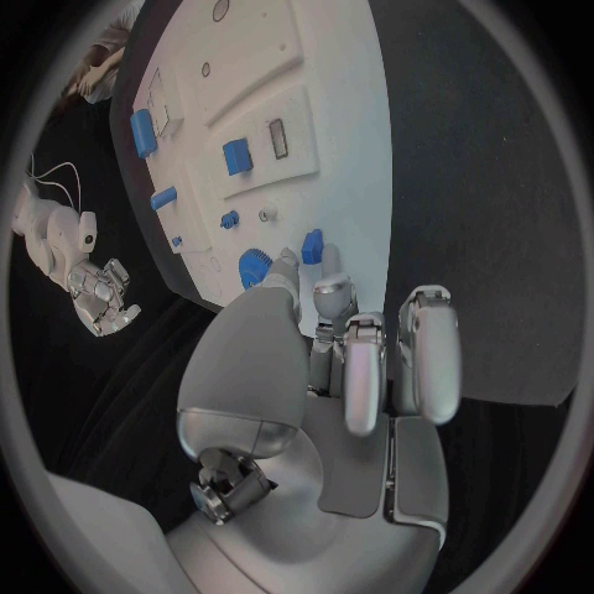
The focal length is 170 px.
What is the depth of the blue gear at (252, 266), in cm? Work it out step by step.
Physical size ≈ 4.4 cm
Edge pixels: (244, 285), (260, 252)
Size in pixels = sqrt((260 - 244)^2 + (285 - 252)^2) = 37 px
Distance from the camera = focal length * physical size / size in pixels = 170 * 4.4 / 37 = 20.2 cm
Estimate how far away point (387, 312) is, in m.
0.159
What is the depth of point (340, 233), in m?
0.141
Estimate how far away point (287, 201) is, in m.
0.147
